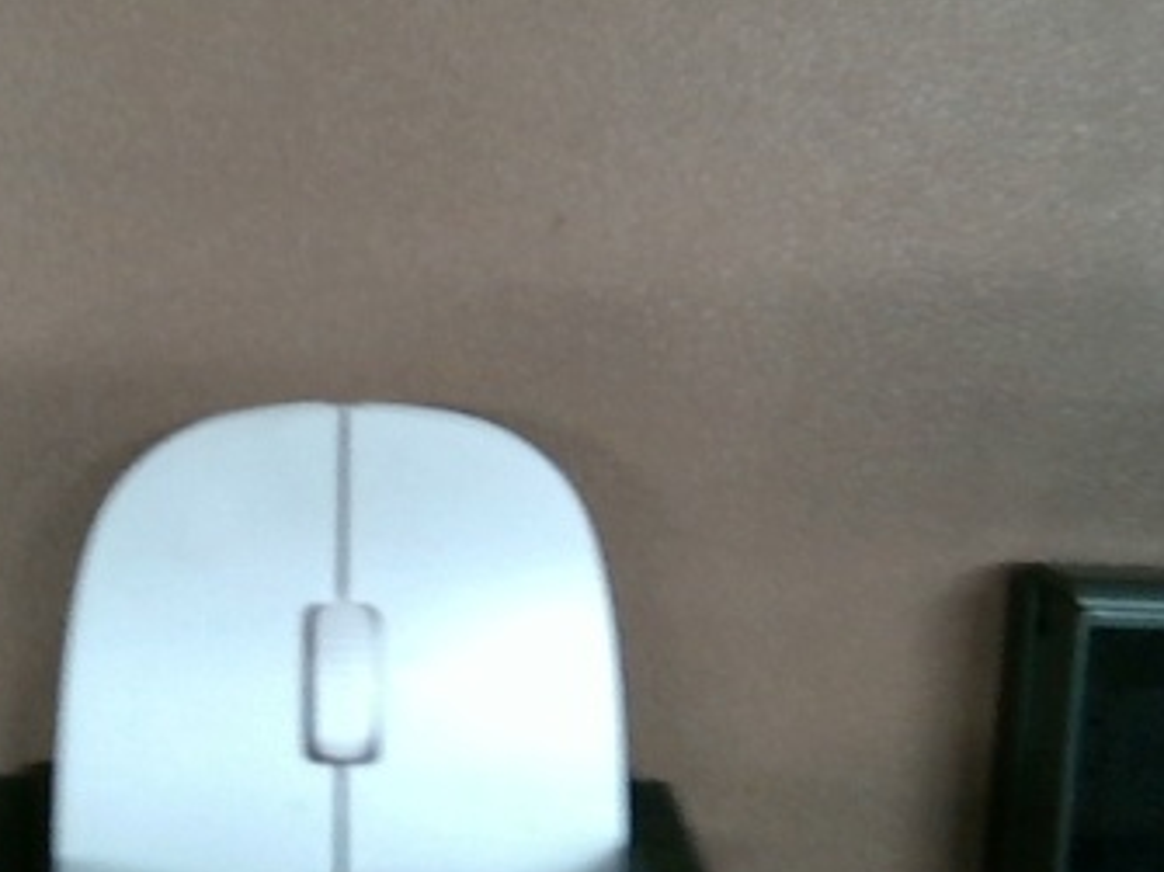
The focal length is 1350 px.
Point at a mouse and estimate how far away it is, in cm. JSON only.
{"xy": [342, 814], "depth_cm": 12.5}
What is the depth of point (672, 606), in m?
0.15
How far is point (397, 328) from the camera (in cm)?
14.9
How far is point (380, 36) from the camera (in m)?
0.15
